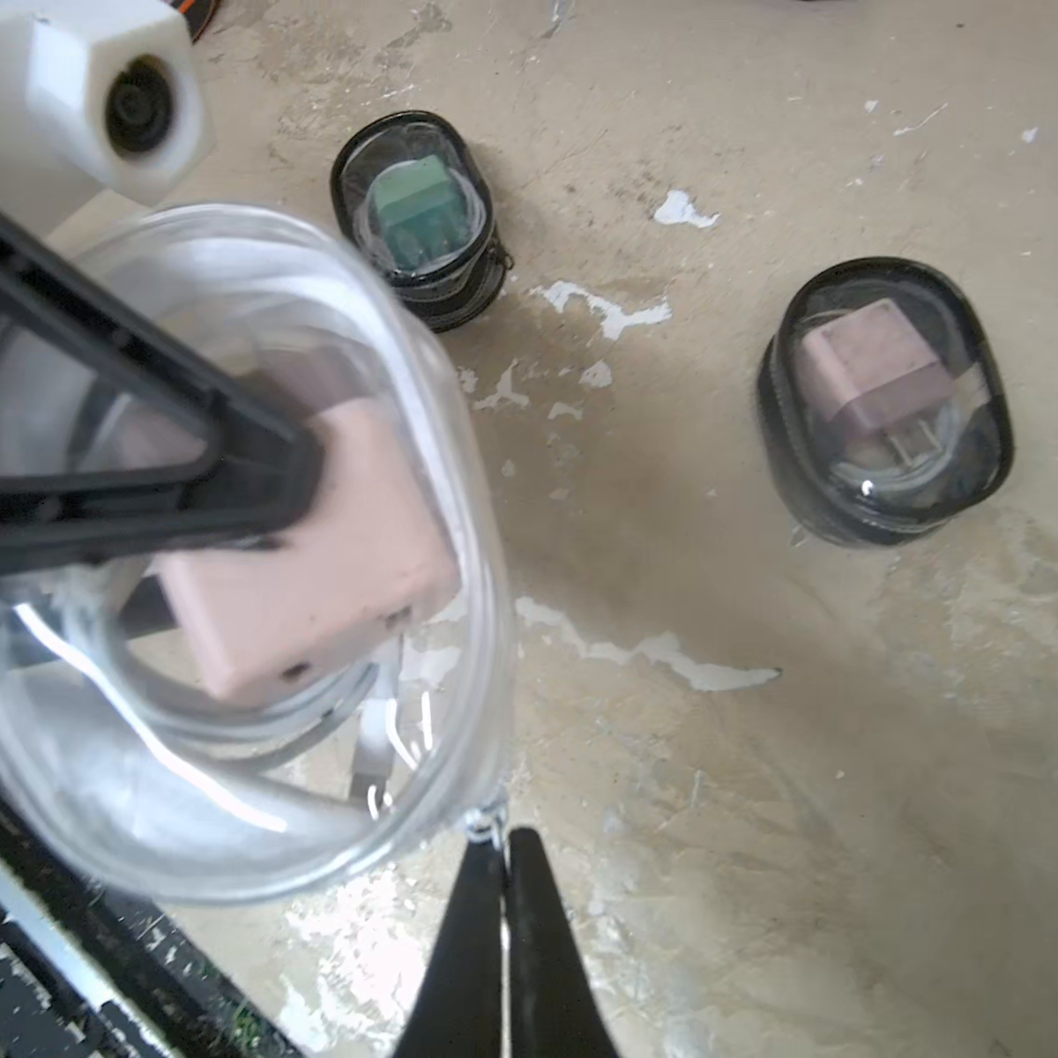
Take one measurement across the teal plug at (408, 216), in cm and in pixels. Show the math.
Actual size ≈ 4.5 cm
Opposite edges: (378, 231), (463, 190)
Size in pixels = √((463 − 378)² + (231 − 190)²) = 94 px
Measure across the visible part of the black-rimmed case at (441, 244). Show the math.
Actual size ≈ 11.0 cm
Opposite edges: (364, 128), (485, 310)
Size in pixels = √((485 − 364)² + (310 − 128)²) = 219 px
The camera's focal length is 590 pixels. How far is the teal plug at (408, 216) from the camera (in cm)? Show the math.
Distance = focal length × actual size ÷ size in pixels = 590 × 4.5 ÷ 94 = 28.2 cm
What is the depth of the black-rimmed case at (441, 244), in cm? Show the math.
Distance = focal length × actual size ÷ size in pixels = 590 × 11.0 ÷ 219 = 29.6 cm
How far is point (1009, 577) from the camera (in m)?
0.224
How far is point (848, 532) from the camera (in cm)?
22.8
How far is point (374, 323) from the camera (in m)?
0.100
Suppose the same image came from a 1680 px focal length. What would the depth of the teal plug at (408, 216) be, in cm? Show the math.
Distance = focal length × actual size ÷ size in pixels = 1680 × 4.5 ÷ 94 = 80.4 cm
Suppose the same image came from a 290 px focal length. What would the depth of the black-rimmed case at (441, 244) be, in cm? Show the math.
Distance = focal length × actual size ÷ size in pixels = 290 × 11.0 ÷ 219 = 14.6 cm
